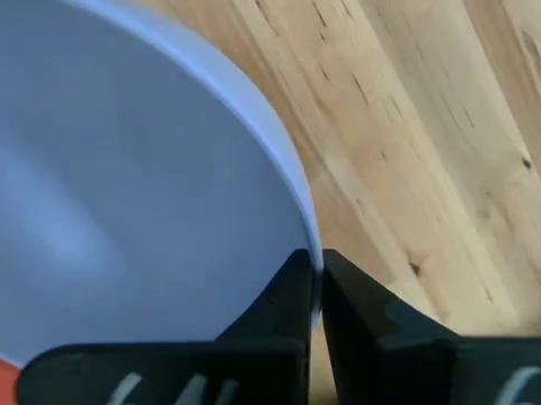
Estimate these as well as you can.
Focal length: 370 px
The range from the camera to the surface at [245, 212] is 119 millimeters.
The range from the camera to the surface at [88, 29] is 98 millimeters.
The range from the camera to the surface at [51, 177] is 136 millimeters.
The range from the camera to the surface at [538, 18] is 185 millimeters.
